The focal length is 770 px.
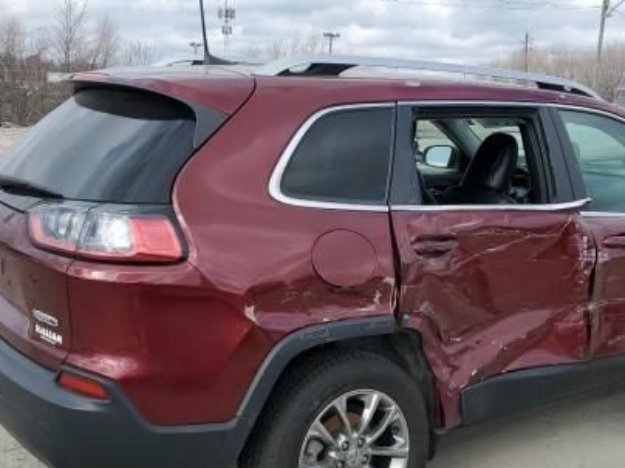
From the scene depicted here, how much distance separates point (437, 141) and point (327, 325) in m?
2.07

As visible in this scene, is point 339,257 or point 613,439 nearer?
point 339,257

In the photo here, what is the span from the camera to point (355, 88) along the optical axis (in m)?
2.97

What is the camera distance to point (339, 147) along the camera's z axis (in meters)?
2.88

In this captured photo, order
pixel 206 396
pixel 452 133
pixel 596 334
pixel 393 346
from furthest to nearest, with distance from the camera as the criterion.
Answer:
1. pixel 452 133
2. pixel 596 334
3. pixel 393 346
4. pixel 206 396

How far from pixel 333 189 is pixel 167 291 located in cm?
74

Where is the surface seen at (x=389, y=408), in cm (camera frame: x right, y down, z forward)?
(29, 67, 290)

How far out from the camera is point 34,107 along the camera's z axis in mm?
27644

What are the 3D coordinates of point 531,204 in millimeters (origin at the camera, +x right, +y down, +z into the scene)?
(968, -131, 3371)

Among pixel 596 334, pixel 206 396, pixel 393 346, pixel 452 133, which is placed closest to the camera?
pixel 206 396

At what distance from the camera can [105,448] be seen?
2.46 metres

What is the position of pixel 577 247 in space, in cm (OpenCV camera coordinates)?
(119, 6, 341)

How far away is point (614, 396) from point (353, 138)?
2.67m

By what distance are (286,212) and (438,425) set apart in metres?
1.14

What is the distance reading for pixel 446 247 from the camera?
2.99m

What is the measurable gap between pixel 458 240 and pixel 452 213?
11 centimetres

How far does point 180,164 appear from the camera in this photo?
8.40 ft

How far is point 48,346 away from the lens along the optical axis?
2.59 m

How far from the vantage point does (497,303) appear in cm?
318

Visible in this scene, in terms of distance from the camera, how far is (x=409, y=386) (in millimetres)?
2918

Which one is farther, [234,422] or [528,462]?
[528,462]

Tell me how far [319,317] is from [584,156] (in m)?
1.73

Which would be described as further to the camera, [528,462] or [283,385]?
[528,462]
